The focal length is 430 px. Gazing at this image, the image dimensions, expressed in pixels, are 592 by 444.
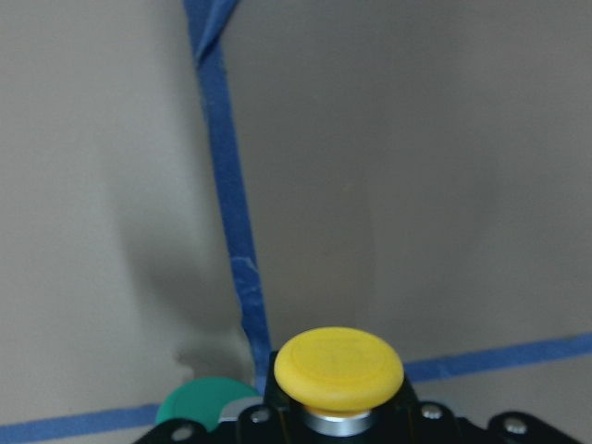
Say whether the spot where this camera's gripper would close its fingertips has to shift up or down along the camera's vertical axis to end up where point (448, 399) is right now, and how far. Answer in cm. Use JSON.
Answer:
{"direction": "down", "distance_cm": 2.5}

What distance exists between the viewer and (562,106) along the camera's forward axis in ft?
0.574

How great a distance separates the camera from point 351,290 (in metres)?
0.187

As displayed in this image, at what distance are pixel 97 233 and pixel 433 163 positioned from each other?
0.143 metres

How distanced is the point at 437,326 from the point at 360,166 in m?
0.081

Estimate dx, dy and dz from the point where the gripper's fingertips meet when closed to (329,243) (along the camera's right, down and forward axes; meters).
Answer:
(0.001, -0.049, 0.022)

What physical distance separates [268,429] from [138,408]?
0.115m

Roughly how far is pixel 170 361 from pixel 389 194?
0.122 meters

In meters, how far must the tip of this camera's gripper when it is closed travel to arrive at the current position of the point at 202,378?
0.055

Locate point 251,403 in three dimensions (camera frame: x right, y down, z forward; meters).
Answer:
(-0.016, 0.059, 0.140)

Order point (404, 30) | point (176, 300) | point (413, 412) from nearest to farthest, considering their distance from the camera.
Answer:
point (413, 412)
point (404, 30)
point (176, 300)

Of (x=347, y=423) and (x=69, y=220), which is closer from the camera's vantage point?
(x=347, y=423)

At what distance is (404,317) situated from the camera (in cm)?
19.1

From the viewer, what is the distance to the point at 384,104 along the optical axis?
0.171 meters

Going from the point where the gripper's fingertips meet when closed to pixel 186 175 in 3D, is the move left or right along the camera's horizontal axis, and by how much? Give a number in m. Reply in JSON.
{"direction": "left", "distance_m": 0.059}

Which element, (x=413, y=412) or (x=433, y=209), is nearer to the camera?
(x=413, y=412)

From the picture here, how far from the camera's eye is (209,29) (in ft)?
0.546

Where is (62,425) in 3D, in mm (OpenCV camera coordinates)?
(-108, 92, 195)

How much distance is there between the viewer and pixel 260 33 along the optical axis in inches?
6.56

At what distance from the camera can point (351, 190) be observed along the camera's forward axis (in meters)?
0.178

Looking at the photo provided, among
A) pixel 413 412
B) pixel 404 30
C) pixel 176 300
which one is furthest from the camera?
pixel 176 300

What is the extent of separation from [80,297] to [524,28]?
0.697ft

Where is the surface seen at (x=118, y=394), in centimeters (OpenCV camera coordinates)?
(-8.2, 7.8, 19.4)

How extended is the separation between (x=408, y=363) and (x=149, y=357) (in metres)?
0.117

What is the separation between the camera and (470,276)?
18.8 cm

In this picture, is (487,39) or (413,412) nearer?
(413,412)

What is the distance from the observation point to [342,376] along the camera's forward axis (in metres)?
0.130
